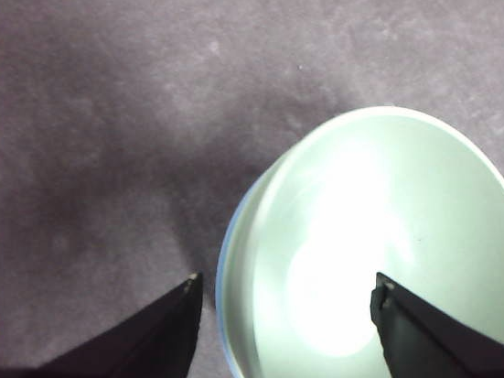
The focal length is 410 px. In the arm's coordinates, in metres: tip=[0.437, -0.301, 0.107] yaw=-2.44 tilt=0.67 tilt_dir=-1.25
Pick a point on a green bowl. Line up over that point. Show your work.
Green bowl: at (401, 231)
Going straight down, the gripper lands at: (248, 296)
Offset right in the picture ≈ 0.079 m
Offset up in the picture ≈ 0.034 m
Picture right, in the arm's axes = (cos(yaw), sin(yaw)) = (cos(-2.44), sin(-2.44)) = (-0.764, -0.645)
Picture up, in the arm's axes = (-sin(yaw), cos(yaw)) = (0.645, -0.764)
Move = offset right · picture right + offset up · picture up = 0.079 · (-0.764, -0.645) + 0.034 · (0.645, -0.764) = (-0.038, -0.077) m
New position = tip + move = (0.437, -0.301) + (-0.038, -0.077) = (0.399, -0.378) m
Distance to move = √((-0.038)² + (-0.077)²) = 0.086 m
Lined up before moving (within 0.02 m)? 0.086 ≥ 0.02, so no
